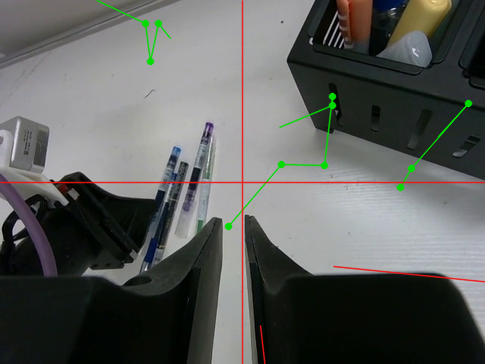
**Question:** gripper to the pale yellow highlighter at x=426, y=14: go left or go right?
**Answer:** right

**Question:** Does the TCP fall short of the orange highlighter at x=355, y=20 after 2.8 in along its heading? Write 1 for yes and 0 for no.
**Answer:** 1

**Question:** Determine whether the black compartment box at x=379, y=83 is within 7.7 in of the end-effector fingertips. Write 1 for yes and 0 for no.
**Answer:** 1

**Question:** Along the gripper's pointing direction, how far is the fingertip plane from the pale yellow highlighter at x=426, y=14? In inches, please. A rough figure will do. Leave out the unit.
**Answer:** 4

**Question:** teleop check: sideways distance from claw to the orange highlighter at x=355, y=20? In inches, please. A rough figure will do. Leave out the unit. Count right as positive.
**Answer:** 3

